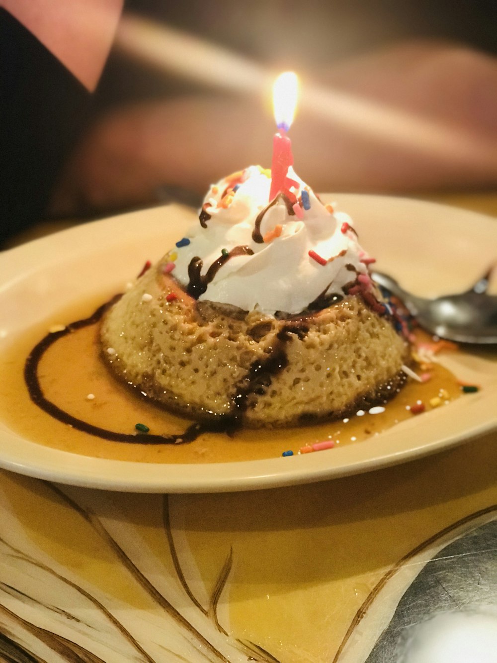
Operator: Measure the width of the dessert cake from the image. (in mm) Answer in a sentence.
Robot: The dessert cake measures 85mm across.
Operator: Need to know how long the candle flame is before moving on. (in mm) Answer in a sentence.
Robot: At its longest, the candle flame measures roughly 16mm.
Operator: Estimate depth: the swirl of whipped cream seen at <270, 247>. (in mm) Answer in a sentence.
Robot: From where the picture was taken, the swirl of whipped cream seen at <270, 247> is about 210mm away.
Operator: Quick check: width of the candle flame, in mm? Answer in a sentence.
Robot: Width-wise, the candle flame comes in at 7mm.
Operator: teleop here, will the swirl of whipped cream seen at <270, 247> fit between the pads at 40mm open? Yes or no?
Robot: No
